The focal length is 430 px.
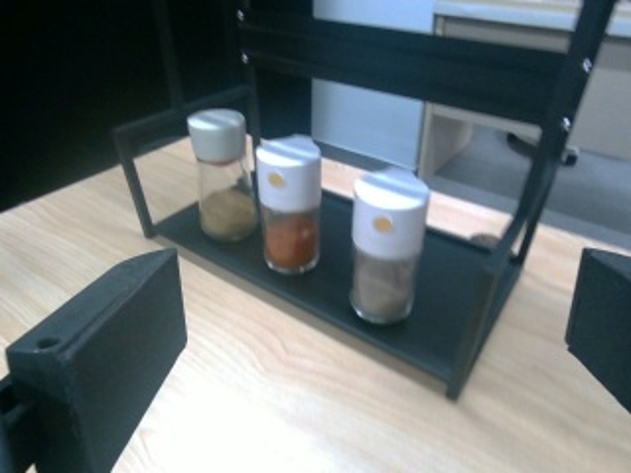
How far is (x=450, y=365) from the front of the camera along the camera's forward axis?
35.3 cm

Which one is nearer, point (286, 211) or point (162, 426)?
point (162, 426)

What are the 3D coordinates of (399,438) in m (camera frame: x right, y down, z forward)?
(0.063, 0.150, 0.315)

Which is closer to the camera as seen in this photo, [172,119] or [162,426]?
[162,426]

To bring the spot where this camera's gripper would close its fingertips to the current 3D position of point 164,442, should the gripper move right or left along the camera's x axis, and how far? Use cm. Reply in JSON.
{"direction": "left", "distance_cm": 12.7}

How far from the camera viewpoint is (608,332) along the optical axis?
0.082 m

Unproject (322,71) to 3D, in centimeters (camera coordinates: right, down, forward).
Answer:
(0.9, -20.3, 52.8)

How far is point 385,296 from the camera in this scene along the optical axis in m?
0.371

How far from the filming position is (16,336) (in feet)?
1.330

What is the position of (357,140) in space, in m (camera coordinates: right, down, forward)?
(0.210, -0.467, 2.091)

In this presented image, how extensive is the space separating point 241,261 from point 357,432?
227 millimetres

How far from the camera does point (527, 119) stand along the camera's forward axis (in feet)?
1.353

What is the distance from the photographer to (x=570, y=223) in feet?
5.687

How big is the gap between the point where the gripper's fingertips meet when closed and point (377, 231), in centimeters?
22.5

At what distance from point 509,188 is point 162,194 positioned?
1.783m

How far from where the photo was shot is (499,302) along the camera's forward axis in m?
0.415

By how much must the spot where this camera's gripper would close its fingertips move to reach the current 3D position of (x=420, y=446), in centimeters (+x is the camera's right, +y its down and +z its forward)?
(6.2, 14.7, 19.7)

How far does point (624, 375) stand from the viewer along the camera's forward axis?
0.078m

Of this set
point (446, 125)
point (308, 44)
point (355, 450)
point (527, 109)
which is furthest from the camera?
point (446, 125)

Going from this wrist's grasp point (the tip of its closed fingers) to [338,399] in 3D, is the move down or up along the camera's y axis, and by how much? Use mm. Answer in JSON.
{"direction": "down", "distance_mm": 125}

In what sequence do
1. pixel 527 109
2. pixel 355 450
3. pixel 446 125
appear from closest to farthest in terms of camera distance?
pixel 355 450
pixel 527 109
pixel 446 125

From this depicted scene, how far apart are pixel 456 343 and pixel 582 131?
54.48 inches

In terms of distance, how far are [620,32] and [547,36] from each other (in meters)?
0.197

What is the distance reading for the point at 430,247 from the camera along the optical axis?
49.7cm

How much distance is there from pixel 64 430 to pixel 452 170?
7.355ft

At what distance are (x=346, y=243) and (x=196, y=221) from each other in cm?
19.0

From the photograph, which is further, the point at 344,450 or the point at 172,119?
the point at 172,119
